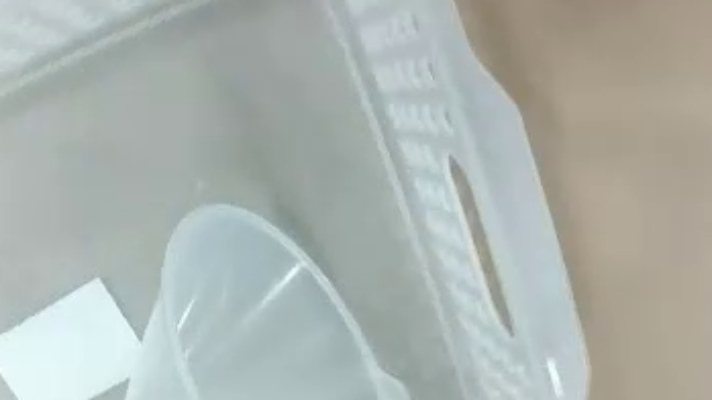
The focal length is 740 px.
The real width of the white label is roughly 0.04 m.
